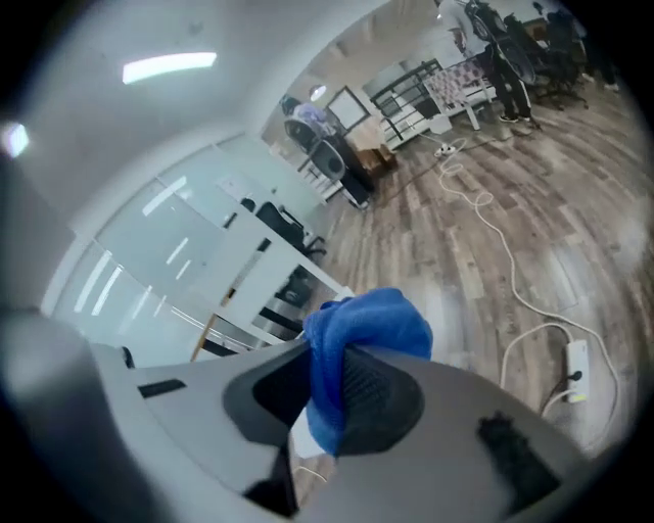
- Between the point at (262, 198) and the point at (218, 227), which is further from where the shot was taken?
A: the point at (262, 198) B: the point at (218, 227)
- A: the point at (262, 198)
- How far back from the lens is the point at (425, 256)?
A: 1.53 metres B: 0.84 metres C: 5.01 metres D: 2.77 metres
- B: 0.84 metres
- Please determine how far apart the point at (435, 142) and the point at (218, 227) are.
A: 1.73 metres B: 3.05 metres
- B: 3.05 metres
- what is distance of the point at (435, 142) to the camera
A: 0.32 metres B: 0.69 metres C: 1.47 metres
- C: 1.47 metres
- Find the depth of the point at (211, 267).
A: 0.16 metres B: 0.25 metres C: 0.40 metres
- C: 0.40 metres
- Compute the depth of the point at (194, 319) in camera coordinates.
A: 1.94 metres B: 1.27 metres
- B: 1.27 metres
